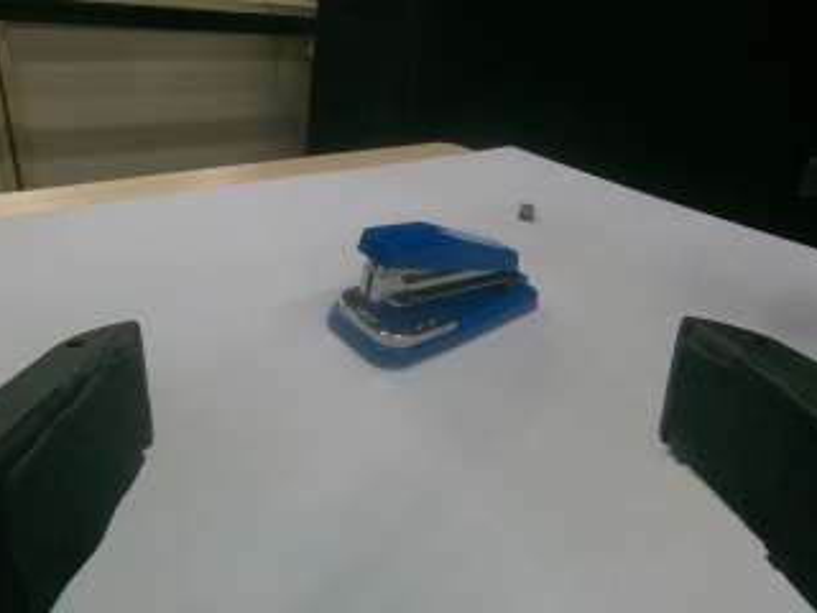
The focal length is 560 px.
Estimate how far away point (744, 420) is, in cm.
7.5
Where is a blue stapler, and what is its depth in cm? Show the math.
Position in the image: (445, 287)
Endpoints: (331, 323), (500, 245)
Size in the image = sqrt((500 - 331)**2 + (323 - 245)**2) = 186 px
Physical size ~ 10.8 cm
Distance from the camera = focal length * physical size / size in the image = 560 * 10.8 / 186 = 32.5 cm
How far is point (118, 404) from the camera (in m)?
0.080
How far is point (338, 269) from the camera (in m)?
0.365
